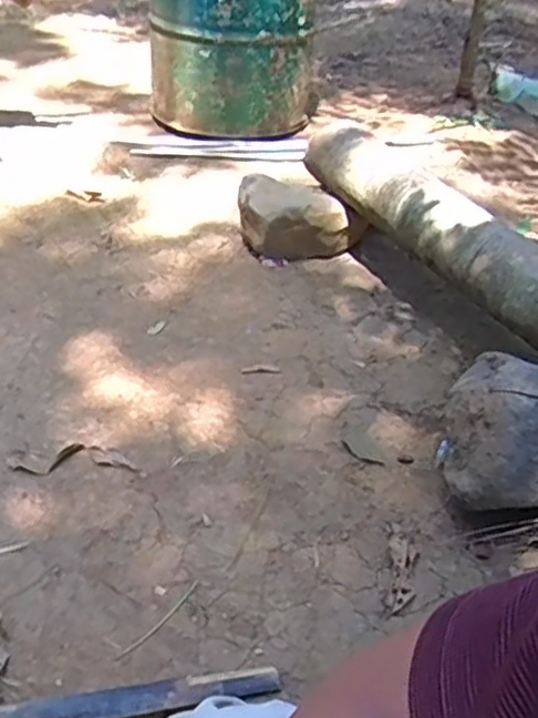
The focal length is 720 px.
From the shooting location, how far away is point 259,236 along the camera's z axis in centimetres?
178.6

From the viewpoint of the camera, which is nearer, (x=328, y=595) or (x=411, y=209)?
(x=328, y=595)

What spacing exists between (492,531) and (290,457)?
0.36 m

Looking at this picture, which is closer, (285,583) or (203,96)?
(285,583)

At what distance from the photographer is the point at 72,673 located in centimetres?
90.0

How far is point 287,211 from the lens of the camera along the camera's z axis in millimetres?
1752

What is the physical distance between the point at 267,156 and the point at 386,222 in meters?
0.90

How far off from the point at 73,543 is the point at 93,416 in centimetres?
29.6

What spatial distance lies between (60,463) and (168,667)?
0.44 m

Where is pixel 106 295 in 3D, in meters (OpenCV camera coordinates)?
(-0.370, -0.145, 1.679)

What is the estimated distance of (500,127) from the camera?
2.69 m

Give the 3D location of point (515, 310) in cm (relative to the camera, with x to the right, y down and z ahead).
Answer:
(46.0, -9.0, 131.0)

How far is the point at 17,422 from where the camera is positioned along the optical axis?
1.30m

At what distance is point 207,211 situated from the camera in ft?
6.84

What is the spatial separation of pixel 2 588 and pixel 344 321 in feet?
2.96

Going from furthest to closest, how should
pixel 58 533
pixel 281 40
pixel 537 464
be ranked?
pixel 281 40
pixel 58 533
pixel 537 464

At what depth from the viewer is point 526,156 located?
2481 mm

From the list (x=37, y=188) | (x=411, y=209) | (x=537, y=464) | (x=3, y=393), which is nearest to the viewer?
(x=537, y=464)

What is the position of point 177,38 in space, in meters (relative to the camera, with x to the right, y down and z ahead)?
(-0.301, -1.068, 2.461)

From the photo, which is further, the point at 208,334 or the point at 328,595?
the point at 208,334

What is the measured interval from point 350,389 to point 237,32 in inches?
61.18

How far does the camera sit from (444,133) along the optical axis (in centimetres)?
256.7

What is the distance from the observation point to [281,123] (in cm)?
260.1
